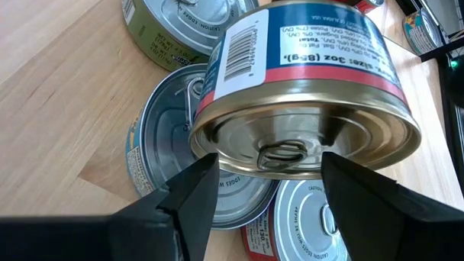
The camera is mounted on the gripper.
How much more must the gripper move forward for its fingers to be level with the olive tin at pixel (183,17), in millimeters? 58 millimeters
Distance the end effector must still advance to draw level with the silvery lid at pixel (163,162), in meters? 0.007 meters
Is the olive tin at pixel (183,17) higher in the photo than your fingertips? Yes
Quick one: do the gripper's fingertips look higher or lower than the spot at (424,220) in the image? Higher
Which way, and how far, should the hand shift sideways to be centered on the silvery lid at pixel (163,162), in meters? Left by 0.047 meters
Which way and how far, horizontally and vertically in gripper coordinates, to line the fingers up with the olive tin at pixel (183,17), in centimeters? Left by 4.3 centimeters, up by 6.2 centimeters
